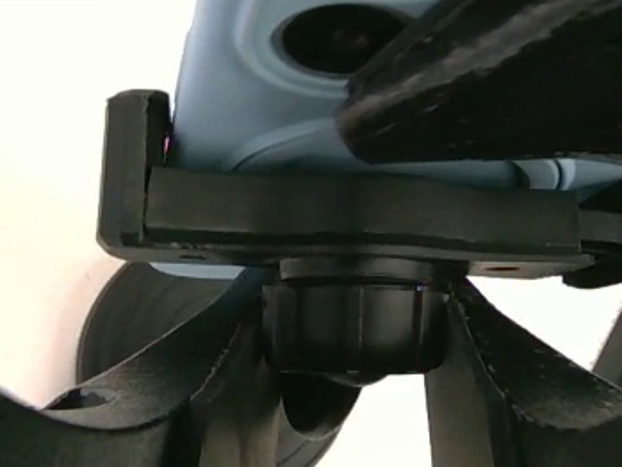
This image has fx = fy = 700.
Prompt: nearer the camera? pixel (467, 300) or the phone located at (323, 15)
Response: the phone located at (323, 15)

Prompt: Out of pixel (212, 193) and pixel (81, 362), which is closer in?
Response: pixel (212, 193)

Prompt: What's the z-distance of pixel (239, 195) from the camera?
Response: 104 millimeters

